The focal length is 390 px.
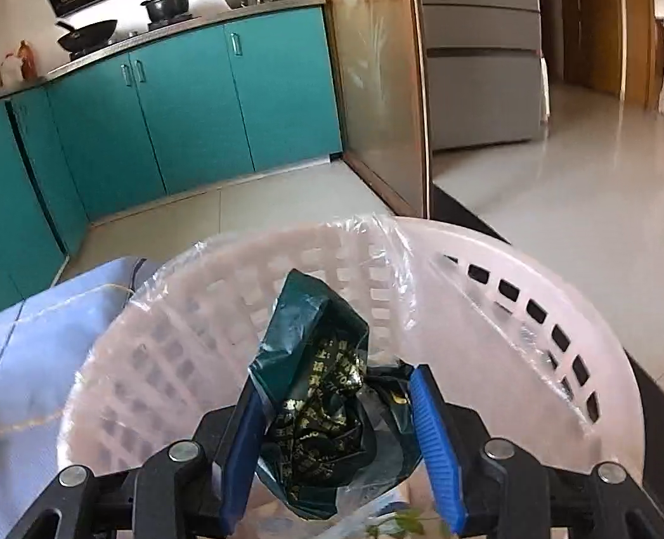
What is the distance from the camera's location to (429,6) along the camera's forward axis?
53.65 inches

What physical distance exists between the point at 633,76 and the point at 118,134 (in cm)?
451.3

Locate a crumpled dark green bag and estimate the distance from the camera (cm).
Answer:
[323,398], 10.7 cm

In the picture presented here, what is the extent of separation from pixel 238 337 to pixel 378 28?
1118 mm

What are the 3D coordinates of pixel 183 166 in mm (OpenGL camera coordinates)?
(-674, 469, -1640)

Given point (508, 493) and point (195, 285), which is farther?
point (195, 285)

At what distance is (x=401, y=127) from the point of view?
111.0 centimetres

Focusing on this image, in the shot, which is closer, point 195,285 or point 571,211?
point 195,285

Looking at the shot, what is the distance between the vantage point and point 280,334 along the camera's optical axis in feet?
0.370

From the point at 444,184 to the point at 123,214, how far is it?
1457mm

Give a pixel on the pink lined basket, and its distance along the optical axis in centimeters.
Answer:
(526, 311), 21.2 centimeters

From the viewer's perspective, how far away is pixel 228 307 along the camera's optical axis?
10.30 inches

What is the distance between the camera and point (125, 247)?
142.2cm

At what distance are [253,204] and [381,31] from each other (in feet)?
2.749

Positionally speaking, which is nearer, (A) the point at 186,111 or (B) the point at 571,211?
(B) the point at 571,211

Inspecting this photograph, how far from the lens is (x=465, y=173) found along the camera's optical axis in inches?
62.59

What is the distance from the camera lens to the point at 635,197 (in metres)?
1.293

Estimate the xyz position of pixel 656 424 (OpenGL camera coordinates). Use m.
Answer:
(0.644, -0.306, -0.529)

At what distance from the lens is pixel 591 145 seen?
71.90 inches
